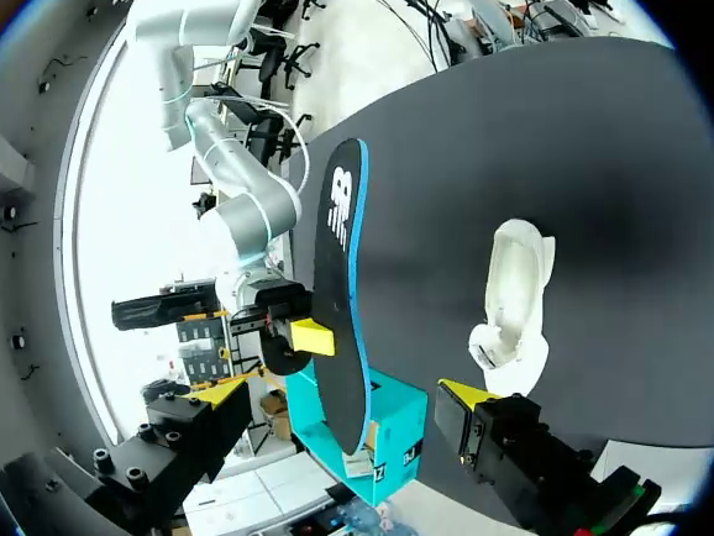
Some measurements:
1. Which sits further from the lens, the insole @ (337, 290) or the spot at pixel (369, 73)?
spot at pixel (369, 73)
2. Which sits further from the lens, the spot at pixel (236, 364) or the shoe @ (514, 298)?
spot at pixel (236, 364)
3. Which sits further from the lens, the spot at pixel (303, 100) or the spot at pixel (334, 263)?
spot at pixel (303, 100)
